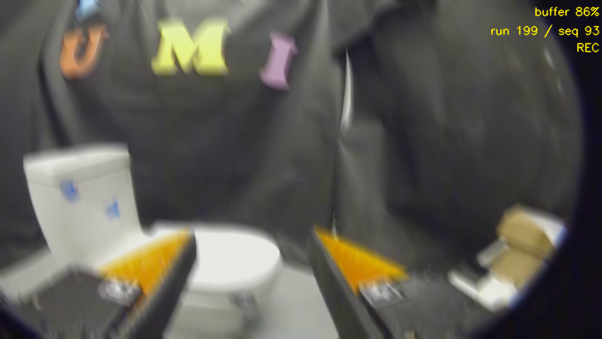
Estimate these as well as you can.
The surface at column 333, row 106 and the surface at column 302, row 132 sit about two hundred thirty-nine millimetres from each other.
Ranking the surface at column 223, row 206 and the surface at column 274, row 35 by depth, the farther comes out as the surface at column 223, row 206.
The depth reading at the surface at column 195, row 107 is nine hundred eighty-three millimetres.
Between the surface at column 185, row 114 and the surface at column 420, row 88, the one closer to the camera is the surface at column 420, row 88.
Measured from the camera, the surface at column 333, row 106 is one thousand one hundred twenty-five millimetres away.
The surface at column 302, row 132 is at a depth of one thousand two hundred twelve millimetres.
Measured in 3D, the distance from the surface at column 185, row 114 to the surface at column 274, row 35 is seven hundred two millimetres.
